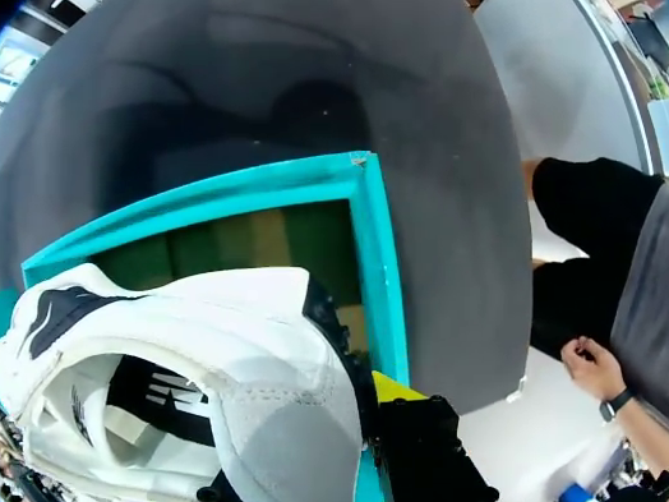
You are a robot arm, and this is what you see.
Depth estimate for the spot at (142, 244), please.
0.270 m.
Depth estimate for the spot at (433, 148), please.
0.279 m.
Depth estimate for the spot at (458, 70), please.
0.269 m.
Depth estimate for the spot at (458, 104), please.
0.274 m.
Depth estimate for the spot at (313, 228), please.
0.276 m.
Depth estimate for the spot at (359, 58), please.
0.266 m.
